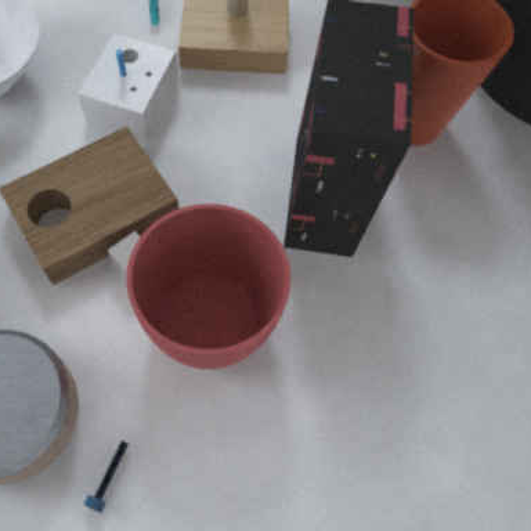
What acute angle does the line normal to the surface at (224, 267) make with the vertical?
74 degrees

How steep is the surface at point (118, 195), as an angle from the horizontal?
0 degrees

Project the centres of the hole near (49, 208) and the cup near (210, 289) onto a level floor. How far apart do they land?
0.127m

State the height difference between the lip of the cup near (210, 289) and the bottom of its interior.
0.069m

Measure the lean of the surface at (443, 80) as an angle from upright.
6 degrees

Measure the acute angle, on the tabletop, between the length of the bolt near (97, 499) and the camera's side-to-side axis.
68 degrees

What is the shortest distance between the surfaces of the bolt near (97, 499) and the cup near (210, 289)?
0.056m

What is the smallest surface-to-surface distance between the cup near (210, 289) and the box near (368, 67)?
0.029m

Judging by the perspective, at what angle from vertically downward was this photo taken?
25 degrees

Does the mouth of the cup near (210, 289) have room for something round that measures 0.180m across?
no

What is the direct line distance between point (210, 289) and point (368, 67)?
0.168m

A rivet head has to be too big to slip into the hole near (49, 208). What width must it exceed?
0.029m

